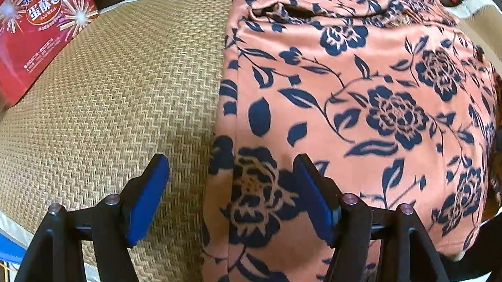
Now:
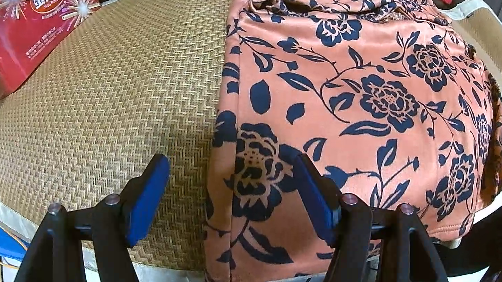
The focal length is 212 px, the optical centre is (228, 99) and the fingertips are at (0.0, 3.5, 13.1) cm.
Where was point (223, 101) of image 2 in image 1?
[219, 124]
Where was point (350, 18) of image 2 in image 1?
[356, 23]
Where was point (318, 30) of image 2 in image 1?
[322, 38]
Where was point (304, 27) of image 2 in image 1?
[307, 36]
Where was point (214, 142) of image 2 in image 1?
[209, 170]
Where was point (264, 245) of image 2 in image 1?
[262, 270]
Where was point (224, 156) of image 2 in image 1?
[220, 184]
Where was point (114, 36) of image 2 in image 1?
[111, 47]
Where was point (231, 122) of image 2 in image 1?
[228, 148]
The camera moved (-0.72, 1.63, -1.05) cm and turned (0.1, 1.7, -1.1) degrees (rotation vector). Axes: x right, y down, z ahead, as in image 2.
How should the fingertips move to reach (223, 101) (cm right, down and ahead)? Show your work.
In image 1: (219, 124)
Lens distortion: small
Corrected for the turn = (219, 124) rotated by (-0.1, -1.7, 1.1) degrees = (212, 124)
Disparity in y = 124 - 101 = 23 px
Pixels from centre = 124 - 99 = 25 px
Depth = (focal length × move down - pixels from centre × move ahead) / disparity = (212 × 1.63 - 25 × (-1.05)) / 23 = (345.56 - (-26.25)) / 23 = 371.81 / 23 = 16.2 cm
Right of the camera = (x - centre x) × depth / focal length = (223 - 228) × 16.2 / 212 = -0.4 cm
Down from the camera = (y - centre y) × depth / focal length = (101 - 99) × 16.2 / 212 = 0.2 cm
Offset = (right, down, depth) - fingertips = (-0.4, 0.2, 16.2) - (0.0, 3.5, 13.1) = (-0.4, -3.3, 3.1) cm
Is that point where the fingertips would close? no
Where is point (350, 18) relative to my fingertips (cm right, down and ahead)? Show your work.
In image 1: (356, 23)
Lens distortion: too large to triangulate
Estimated depth ≈ 23.3 cm
Right of the camera ≈ 16.2 cm
Down from the camera ≈ -10.7 cm
Offset = (right, down, depth) - fingertips = (16.2, -10.7, 23.3) - (0.0, 3.5, 13.1) = (16.2, -14.2, 10.2) cm
Is that point where the fingertips would close? no
